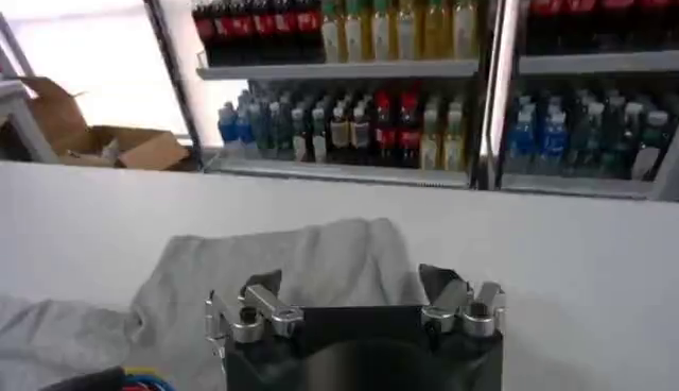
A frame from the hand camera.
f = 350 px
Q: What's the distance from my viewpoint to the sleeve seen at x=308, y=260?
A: Close to 0.245 metres.
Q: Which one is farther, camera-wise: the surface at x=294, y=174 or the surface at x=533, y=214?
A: That would be the surface at x=294, y=174.
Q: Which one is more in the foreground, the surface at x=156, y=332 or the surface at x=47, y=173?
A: The surface at x=156, y=332 is in front.
